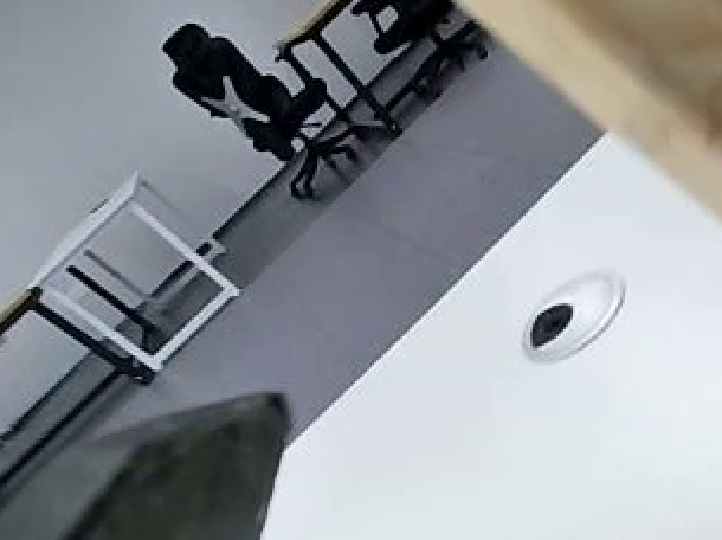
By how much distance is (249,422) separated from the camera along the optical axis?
0.298ft

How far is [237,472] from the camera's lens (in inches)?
3.39

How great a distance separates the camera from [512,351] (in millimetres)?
370

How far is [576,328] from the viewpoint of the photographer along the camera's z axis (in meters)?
0.343
